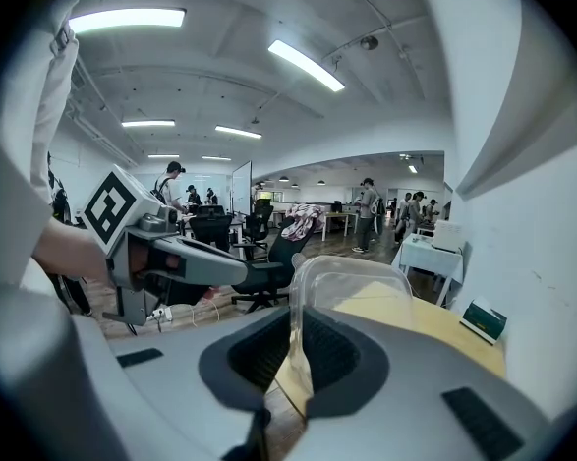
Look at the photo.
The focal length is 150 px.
**From where this photo was taken, how far away is pixel (325, 151)?
A) 1.6 m B) 3.3 m**
B

**is pixel (211, 237) further away than 4.4 m from cam
A) Yes B) No**
B

**Please estimate how far pixel (311, 222) lies from pixel (325, 151).
A) 4.3 m B) 2.8 m C) 1.8 m D) 6.6 m**
B

**Camera-wise, pixel (283, 168) or pixel (367, 131), which is closer?
A) pixel (367, 131) B) pixel (283, 168)**
A

**Pixel (211, 237) to pixel (283, 168), how far?
A) 6.0 m B) 3.4 m**
B

